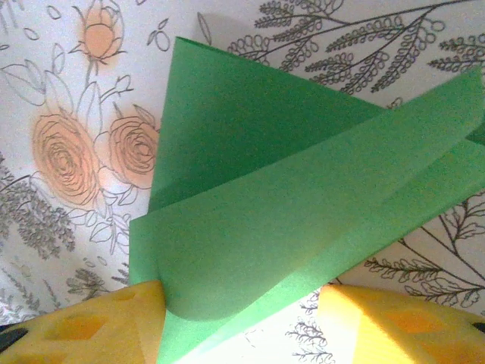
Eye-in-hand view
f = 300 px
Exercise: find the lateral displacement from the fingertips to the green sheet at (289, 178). 1.0cm right
